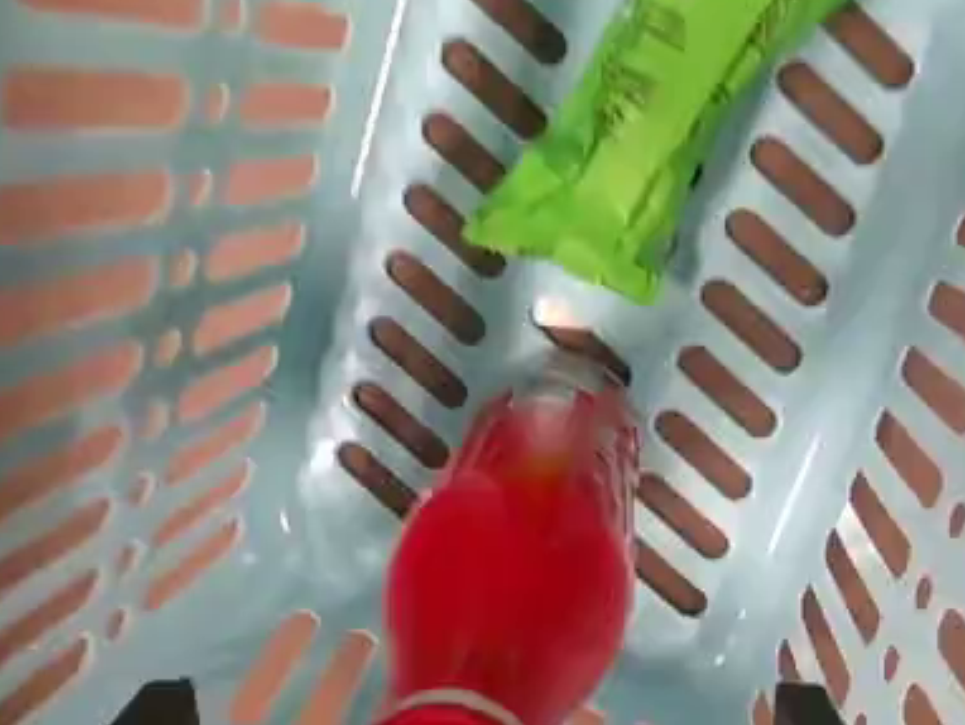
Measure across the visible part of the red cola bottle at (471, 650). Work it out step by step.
True size ≈ 4.2 cm
Endpoints: (384, 631), (601, 680)
Size in the image = √((601 − 384)² + (680 − 631)²) = 222 px
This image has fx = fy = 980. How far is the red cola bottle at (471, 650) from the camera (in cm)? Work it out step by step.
Distance = focal length × true size ÷ size in the image = 980 × 4.2 ÷ 222 = 18.5 cm
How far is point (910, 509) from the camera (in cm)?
23.8
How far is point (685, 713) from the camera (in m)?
0.31
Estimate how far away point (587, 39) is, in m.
0.28
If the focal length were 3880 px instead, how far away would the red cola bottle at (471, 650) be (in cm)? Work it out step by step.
Distance = focal length × true size ÷ size in the image = 3880 × 4.2 ÷ 222 = 73.4 cm
